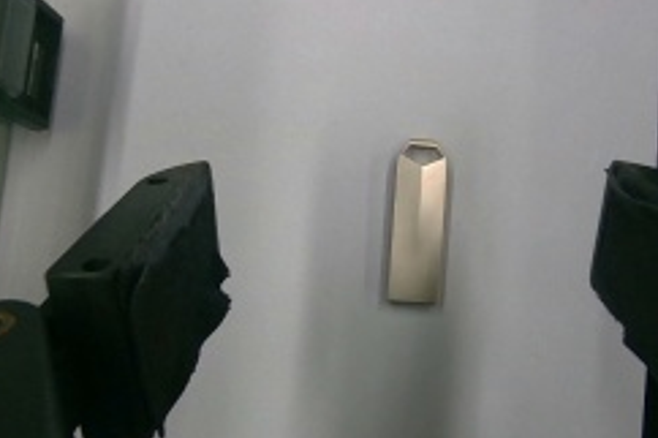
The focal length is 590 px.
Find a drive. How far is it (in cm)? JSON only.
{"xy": [417, 221], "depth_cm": 14.0}
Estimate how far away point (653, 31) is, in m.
0.150
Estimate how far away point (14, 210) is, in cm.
13.6
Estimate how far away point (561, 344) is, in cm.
14.0
